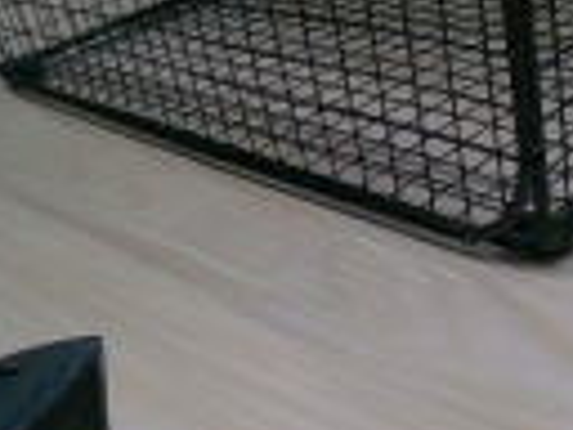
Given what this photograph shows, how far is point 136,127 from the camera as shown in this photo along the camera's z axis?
38.9cm

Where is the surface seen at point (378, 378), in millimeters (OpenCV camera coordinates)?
(22, 38, 223)

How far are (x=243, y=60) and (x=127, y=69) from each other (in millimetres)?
54

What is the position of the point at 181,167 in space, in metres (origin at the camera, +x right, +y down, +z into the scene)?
(-0.036, -0.016, 0.354)

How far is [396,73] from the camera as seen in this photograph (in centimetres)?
38.7

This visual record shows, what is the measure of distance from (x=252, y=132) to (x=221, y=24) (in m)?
0.14

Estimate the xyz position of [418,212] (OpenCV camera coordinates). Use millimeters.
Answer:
(38, 0, 275)

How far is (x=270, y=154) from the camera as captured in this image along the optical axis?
1.133ft

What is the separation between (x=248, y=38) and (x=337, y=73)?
78 millimetres

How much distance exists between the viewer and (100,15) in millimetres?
529

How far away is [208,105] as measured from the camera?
40.0 cm

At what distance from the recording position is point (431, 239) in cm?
27.3

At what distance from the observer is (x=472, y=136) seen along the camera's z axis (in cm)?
32.3

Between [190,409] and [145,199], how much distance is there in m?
0.12

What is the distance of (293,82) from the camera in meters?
0.40

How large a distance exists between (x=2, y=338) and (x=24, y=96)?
0.21 metres

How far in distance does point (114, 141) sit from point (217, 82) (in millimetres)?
53

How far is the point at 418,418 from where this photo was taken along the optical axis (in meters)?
0.21
